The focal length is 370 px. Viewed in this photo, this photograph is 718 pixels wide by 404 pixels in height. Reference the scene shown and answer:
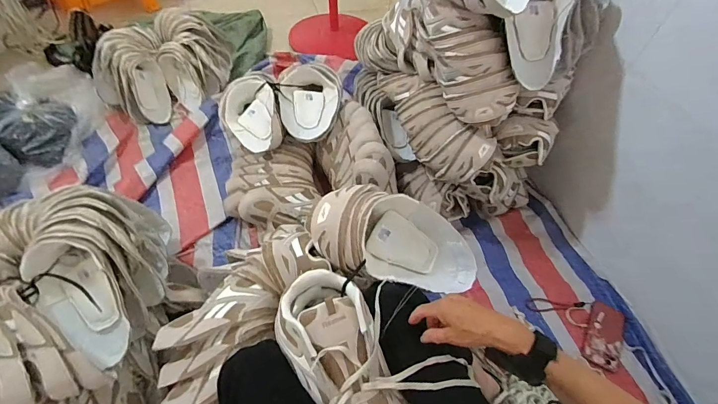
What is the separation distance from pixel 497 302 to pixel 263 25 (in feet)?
4.487

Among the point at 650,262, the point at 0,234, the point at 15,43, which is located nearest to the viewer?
the point at 0,234

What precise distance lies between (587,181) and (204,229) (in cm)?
102.6

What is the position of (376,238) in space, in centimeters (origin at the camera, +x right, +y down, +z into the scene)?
(3.1, 6.5, 64.8)

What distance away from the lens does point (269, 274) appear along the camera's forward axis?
0.624m

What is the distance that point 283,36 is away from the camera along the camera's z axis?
158.1 cm

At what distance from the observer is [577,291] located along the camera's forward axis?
3.057ft

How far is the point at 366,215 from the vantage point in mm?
576

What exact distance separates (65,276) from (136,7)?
53.61 inches

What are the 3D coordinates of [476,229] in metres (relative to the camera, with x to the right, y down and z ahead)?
(0.331, 0.076, 1.030)

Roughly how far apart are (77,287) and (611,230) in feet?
3.827

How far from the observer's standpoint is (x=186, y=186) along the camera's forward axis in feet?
3.552

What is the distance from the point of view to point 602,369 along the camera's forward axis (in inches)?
32.14

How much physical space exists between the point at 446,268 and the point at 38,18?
1.869 m

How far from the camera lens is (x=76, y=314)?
67.1 cm

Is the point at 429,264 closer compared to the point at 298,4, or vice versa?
the point at 429,264

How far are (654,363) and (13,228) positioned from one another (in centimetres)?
139.9

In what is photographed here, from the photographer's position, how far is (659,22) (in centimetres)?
77.7

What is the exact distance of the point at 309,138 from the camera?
3.330 feet

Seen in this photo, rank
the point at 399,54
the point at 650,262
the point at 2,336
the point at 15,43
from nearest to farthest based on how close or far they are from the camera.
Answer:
the point at 2,336
the point at 650,262
the point at 399,54
the point at 15,43

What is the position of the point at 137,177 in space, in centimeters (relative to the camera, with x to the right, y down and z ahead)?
(-62.8, -7.0, 104.2)

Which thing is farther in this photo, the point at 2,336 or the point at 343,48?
the point at 343,48

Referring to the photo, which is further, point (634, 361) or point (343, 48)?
point (343, 48)
